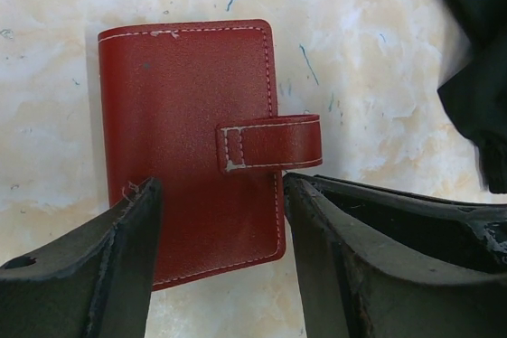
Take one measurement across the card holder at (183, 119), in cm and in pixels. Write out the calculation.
Real size ≈ 10.2 cm
Edge pixels: (203, 21), (223, 272)
Apparent size = sqrt((223 - 203)^2 + (272 - 21)^2) = 252 px
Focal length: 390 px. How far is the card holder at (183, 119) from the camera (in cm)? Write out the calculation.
Depth = focal length * real size / apparent size = 390 * 10.2 / 252 = 15.8 cm
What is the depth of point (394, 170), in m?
0.247
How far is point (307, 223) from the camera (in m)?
0.118
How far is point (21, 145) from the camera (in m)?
0.152
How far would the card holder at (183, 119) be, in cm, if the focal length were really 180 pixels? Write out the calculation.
Depth = focal length * real size / apparent size = 180 * 10.2 / 252 = 7.3 cm
